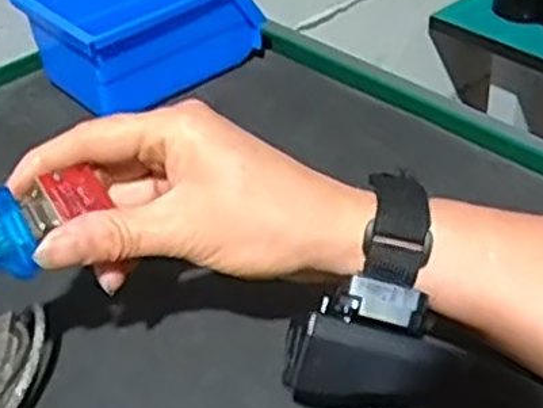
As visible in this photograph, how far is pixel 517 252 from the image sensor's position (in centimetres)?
33.4

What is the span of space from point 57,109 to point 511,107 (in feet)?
1.978

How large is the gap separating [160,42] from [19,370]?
261mm

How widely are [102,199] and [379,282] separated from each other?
12.1cm

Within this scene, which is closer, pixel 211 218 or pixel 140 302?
pixel 211 218

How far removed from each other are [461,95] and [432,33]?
12.7 centimetres

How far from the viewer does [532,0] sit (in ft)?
2.986

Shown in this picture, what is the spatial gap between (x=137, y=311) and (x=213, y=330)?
0.140 ft

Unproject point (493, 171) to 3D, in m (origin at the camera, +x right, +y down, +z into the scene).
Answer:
(0.136, -0.020, 0.498)

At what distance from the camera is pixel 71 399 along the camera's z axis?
388 mm

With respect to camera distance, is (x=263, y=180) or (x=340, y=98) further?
(x=340, y=98)

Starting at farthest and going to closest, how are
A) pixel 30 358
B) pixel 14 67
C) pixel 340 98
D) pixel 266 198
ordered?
pixel 14 67 > pixel 340 98 > pixel 30 358 > pixel 266 198

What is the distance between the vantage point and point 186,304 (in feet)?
1.402

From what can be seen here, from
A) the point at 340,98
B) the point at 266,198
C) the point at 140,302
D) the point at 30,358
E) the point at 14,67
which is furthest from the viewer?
the point at 14,67

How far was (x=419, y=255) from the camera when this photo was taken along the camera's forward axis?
1.098ft

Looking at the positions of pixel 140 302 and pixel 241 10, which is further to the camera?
pixel 241 10

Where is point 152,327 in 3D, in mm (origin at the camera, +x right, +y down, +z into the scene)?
(-58, 61, 419)

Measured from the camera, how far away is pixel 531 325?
13.13 inches

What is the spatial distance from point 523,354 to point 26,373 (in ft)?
0.712

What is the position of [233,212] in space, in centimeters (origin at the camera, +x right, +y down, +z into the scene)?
(-1.5, 0.3, 33.6)

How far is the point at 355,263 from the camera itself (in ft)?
1.110

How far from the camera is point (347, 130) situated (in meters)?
0.537

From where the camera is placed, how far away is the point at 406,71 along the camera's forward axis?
37.39 inches
